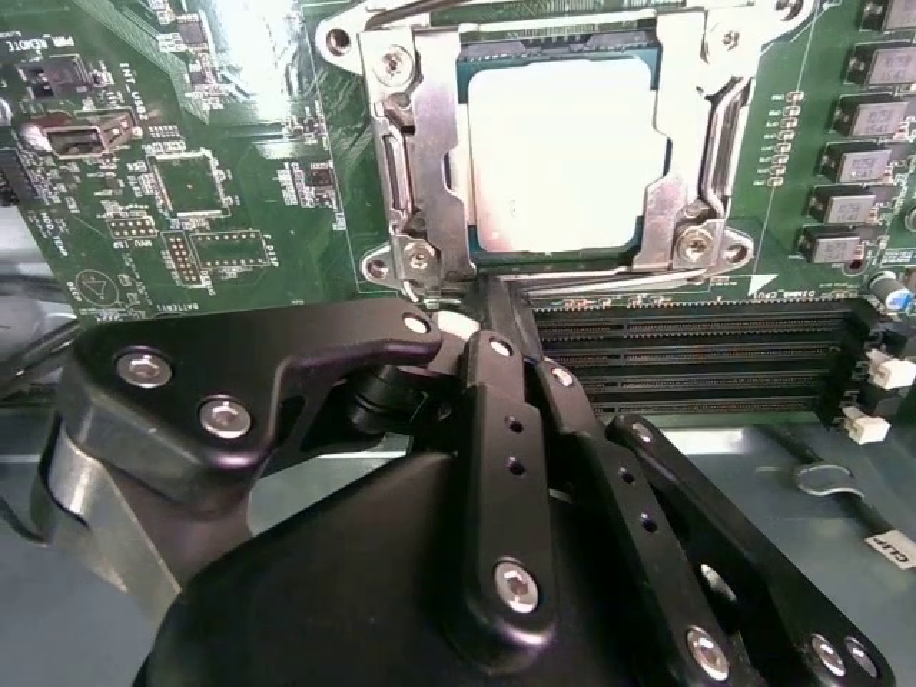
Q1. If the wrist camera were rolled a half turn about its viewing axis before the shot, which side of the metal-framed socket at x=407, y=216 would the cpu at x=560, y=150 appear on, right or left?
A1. left

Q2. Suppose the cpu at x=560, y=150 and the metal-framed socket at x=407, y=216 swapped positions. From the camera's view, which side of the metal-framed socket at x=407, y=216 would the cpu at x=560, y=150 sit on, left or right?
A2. left

